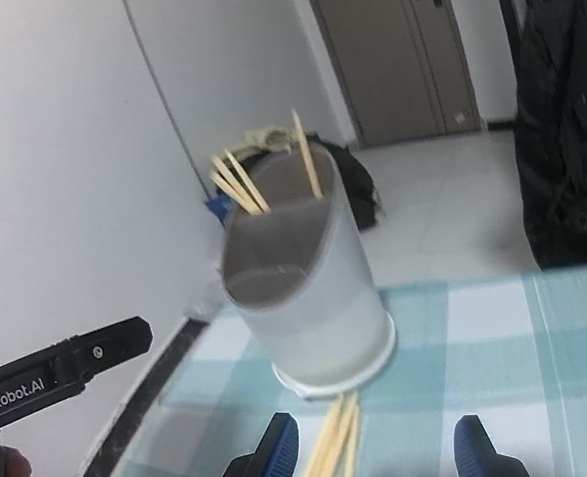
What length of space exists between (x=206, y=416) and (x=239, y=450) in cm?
6.7

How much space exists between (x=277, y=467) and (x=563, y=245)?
436 millimetres

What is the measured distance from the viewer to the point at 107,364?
0.148 meters

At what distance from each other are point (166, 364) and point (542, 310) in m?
1.167

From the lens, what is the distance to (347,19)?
86.99 inches

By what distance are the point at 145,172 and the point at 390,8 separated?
1801 millimetres

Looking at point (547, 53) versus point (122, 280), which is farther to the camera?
point (122, 280)

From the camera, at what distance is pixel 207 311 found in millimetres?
1272

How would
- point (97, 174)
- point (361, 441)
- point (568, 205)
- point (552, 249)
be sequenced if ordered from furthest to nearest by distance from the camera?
point (97, 174), point (552, 249), point (568, 205), point (361, 441)

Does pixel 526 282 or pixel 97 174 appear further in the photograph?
pixel 97 174

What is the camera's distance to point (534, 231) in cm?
43.4

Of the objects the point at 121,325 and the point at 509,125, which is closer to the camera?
the point at 121,325

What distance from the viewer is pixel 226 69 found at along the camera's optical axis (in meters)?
1.651

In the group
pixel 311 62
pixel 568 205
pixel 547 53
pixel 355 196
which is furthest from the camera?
pixel 311 62

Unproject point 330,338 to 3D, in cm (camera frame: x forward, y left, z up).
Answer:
(26.6, -2.6, -7.2)

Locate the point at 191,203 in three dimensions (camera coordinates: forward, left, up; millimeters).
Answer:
(1409, 389, 144)

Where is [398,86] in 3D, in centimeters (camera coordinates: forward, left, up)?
(231.1, -62.5, 103.3)

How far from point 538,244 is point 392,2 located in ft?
7.238

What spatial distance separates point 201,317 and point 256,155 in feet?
2.027

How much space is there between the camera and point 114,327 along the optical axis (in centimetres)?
15.8

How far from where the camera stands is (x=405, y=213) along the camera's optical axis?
4.923 feet

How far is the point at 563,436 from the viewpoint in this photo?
0.168 meters

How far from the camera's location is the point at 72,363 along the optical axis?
12.1 centimetres
